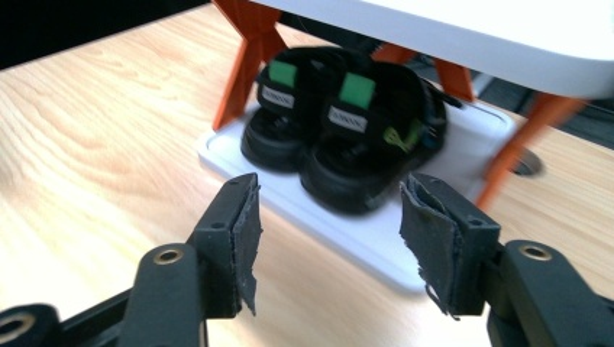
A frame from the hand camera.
Q1. What's the distance from my viewpoint to the spot at <530, 177>?
A1. 0.305 m

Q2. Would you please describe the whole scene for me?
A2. A pair of black shoes with green tabs sits on the lower white shelf of a small rack with orange legs. The rack stands on a light wood-grain surface, and its white upper shelf partly overhangs the shoes. Two black gripper fingers reach in from the bottom of the view.

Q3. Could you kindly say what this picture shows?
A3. The picture shows a black two-fingered gripper in front of a pair of black shoes on a small white rack with orange legs.

Q4. Would you say the white base tray located at <377, 239> or the spot at <264, 48> is farther from the camera?
A4. The spot at <264, 48>

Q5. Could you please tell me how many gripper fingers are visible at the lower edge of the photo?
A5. Two gripper fingers

